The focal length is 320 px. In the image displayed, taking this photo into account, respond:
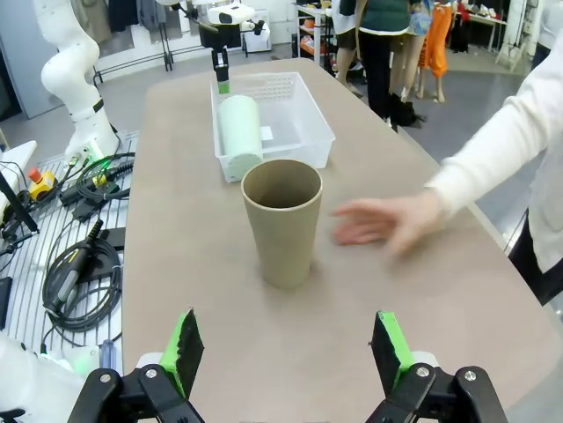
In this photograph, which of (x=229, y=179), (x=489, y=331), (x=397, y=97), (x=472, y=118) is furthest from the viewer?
(x=472, y=118)

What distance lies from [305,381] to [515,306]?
328mm

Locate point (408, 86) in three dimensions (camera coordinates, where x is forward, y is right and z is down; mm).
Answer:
(2254, 1012, -1091)

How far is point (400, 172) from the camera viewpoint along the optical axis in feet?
1.929

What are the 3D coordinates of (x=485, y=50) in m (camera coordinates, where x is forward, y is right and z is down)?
(4.412, 3.744, -3.181)

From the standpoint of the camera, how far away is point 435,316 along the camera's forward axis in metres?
0.382

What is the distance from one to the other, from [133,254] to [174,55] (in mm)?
3965

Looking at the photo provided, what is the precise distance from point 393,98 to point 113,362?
2.508 meters

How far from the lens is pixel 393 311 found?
394 millimetres

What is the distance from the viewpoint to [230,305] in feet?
1.354

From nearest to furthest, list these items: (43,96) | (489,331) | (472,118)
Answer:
(489,331) < (472,118) < (43,96)

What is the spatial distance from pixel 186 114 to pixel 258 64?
40.7cm

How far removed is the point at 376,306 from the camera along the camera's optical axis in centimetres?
40.2

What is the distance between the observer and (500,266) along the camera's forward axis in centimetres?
42.6

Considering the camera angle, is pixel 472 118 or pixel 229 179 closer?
pixel 229 179

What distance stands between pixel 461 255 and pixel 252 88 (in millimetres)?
578

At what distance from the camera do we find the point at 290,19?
3.699 metres

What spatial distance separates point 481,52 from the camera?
4.267 meters

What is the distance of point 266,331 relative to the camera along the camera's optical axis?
0.385m

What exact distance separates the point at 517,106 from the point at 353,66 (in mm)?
2955

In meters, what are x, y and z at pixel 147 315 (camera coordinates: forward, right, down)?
(0.402, -0.185, 0.127)

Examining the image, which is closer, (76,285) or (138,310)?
(138,310)

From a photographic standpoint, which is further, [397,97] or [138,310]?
[397,97]
